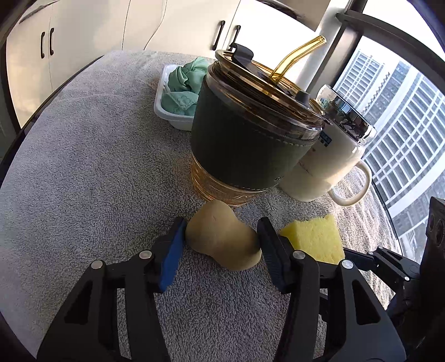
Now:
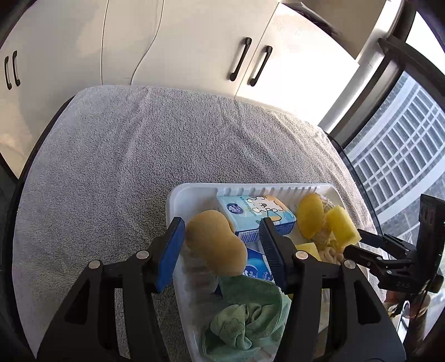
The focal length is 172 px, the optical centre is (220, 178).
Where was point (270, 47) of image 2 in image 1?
[239, 26]
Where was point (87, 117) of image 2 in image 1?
[118, 59]
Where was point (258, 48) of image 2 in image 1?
[231, 27]
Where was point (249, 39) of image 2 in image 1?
[223, 21]
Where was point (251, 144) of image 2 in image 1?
hidden
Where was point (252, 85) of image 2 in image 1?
hidden
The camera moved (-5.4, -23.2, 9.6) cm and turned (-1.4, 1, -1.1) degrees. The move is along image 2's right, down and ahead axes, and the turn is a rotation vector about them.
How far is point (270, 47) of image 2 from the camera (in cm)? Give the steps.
Same point in image 1: (239, 26)
Lens distortion: too large to triangulate
Depth by eye ≈ 32.5 cm
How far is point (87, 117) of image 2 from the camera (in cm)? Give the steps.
Same point in image 1: (118, 59)
Lens distortion: too large to triangulate
Depth by eye ≈ 21.1 cm
